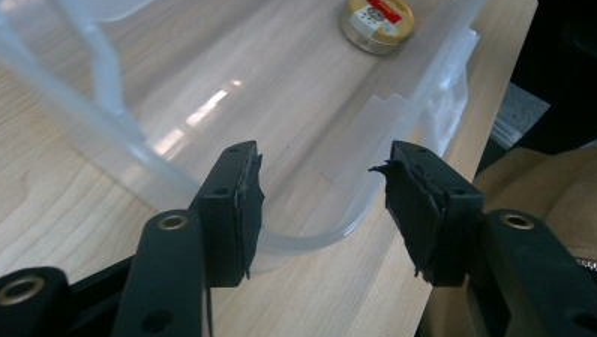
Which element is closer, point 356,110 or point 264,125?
point 264,125

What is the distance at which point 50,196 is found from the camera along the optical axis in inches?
7.62

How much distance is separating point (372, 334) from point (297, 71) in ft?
0.696

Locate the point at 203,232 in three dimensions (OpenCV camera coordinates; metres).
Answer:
(-0.023, 0.016, 0.079)

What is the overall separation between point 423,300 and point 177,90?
0.235m

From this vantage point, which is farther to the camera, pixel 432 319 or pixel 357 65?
pixel 357 65

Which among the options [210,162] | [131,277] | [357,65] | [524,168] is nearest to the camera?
[131,277]

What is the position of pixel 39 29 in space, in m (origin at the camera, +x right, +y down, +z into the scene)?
(-0.189, -0.102, 0.238)

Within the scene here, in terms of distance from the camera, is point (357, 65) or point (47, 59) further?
point (357, 65)

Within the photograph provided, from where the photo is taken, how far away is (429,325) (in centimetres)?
26.3

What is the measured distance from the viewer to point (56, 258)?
0.181 m

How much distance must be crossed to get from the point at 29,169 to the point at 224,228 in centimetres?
18.8

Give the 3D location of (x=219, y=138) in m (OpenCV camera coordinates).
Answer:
(-0.057, -0.022, 0.237)

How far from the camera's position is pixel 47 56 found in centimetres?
23.1

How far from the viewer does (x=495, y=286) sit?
0.072m

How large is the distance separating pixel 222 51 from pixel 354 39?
123mm

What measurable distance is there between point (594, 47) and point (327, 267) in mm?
417

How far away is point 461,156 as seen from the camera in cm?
29.3

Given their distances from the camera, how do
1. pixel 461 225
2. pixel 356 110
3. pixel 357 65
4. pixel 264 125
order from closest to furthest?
1. pixel 461 225
2. pixel 264 125
3. pixel 356 110
4. pixel 357 65

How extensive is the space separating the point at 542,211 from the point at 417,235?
0.877ft

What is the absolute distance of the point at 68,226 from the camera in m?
0.189

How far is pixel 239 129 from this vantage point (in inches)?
9.62

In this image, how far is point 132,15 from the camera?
26.4 centimetres
